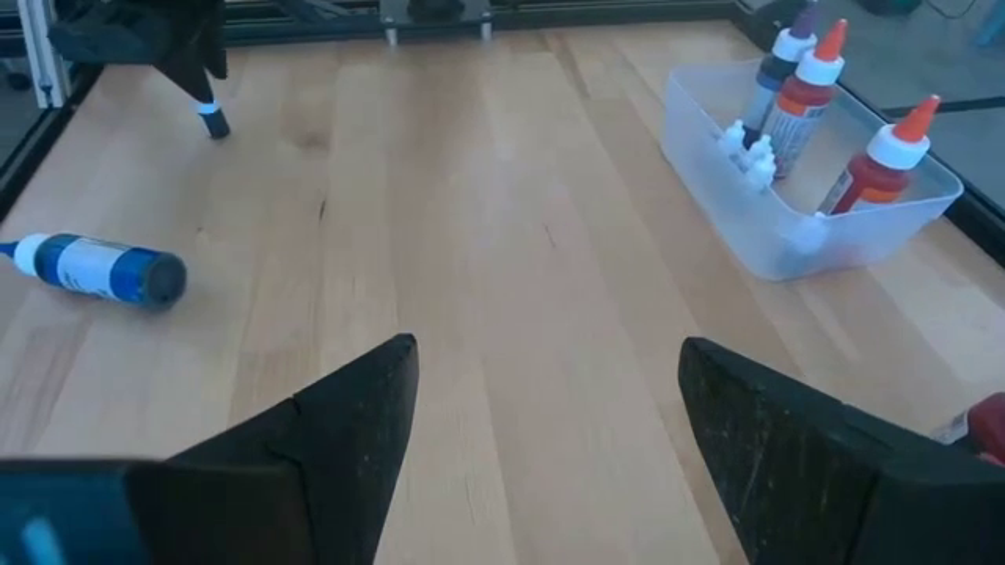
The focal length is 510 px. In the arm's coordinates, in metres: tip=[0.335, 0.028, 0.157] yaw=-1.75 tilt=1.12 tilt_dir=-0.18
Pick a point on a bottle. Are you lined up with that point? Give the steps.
Bottle: at (873, 179)
Going straight down, the gripper lands: below the image
Gap right in the image ≈ 0.223 m
Gap up in the image ≈ 0.201 m
Image right, in the arm's axes = (cos(yaw), sin(yaw)) = (cos(-1.75), sin(-1.75)) = (-0.178, -0.984)
Image up, in the arm's axes = (-sin(yaw), cos(yaw)) = (0.984, -0.178)
Move = gap right × image right + gap up × image up = 0.223 × (-0.178, -0.984) + 0.201 × (0.984, -0.178) = (0.158, -0.255) m
Goal = tip + move = (0.335, 0.028) + (0.158, -0.255) = (0.493, -0.227) m
Distance to move = √(0.158² + (-0.255)²) = 0.300 m
Lined up (within 0.02 m)? 0.300 ≥ 0.02, so no
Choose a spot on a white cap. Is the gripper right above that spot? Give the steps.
White cap: at (899, 154)
Going straight down, the gripper lands: below the image
Gap right in the image ≈ 0.229 m
Gap up in the image ≈ 0.201 m
Image right, in the arm's axes = (cos(yaw), sin(yaw)) = (cos(-1.75), sin(-1.75)) = (-0.178, -0.984)
Image up, in the arm's axes = (-sin(yaw), cos(yaw)) = (0.984, -0.178)
Move = gap right × image right + gap up × image up = 0.229 × (-0.178, -0.984) + 0.201 × (0.984, -0.178) = (0.157, -0.261) m
Goal = tip + move = (0.335, 0.028) + (0.157, -0.261) = (0.492, -0.233) m
Distance to move = √(0.157² + (-0.261)²) = 0.305 m
Lined up (within 0.02 m)? 0.305 ≥ 0.02, so no
